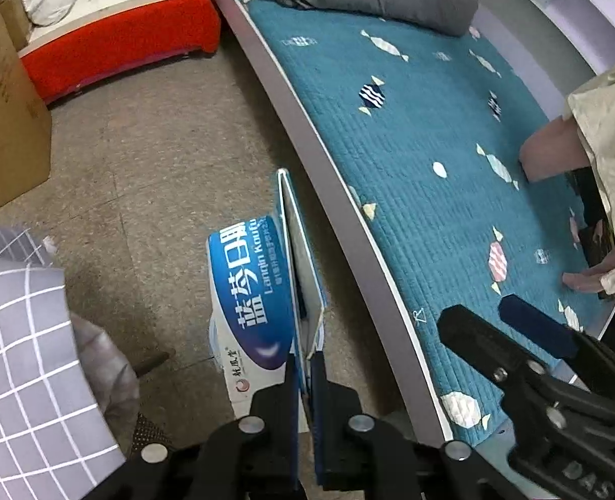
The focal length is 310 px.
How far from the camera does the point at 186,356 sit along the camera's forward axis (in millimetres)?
806

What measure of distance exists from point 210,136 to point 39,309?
99.2 centimetres

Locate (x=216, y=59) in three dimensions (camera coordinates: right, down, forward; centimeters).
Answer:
(-39.4, -86.5, 116.4)

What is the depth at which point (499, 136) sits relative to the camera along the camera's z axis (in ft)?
2.671

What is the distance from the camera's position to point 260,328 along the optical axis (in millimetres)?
134

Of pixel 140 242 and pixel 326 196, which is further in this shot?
pixel 140 242

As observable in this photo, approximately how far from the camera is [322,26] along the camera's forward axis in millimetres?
763

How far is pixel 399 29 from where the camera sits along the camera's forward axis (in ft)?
2.887

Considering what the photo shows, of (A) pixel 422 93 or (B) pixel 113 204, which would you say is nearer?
(A) pixel 422 93

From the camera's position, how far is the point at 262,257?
0.135 m

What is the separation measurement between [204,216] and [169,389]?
53.9 cm

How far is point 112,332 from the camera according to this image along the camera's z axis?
30.16 inches

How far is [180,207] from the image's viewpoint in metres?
0.936

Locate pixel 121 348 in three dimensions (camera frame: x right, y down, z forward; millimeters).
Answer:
(-546, 275, 760)

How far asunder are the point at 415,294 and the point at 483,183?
395mm

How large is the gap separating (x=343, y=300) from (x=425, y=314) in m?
0.435

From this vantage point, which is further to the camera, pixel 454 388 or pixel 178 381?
pixel 178 381
